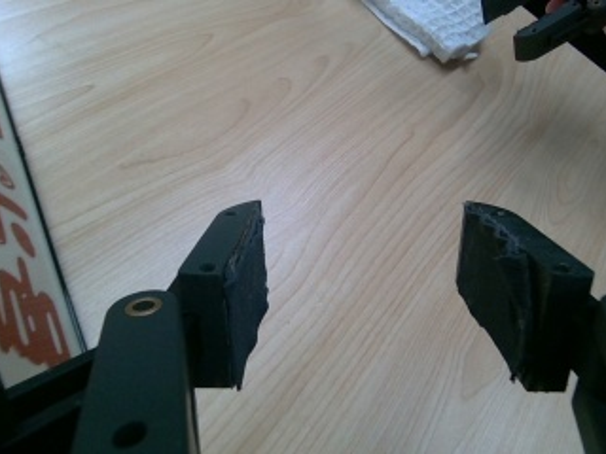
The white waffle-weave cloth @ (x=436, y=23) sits 36.5 cm from the camera.
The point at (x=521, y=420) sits 22.8 cm from the camera.
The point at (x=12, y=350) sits 13.1 cm from the camera.
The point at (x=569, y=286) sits 6.8 cm from the camera.
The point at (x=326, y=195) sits 26.4 cm from the camera.
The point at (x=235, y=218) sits 9.7 cm from the camera.
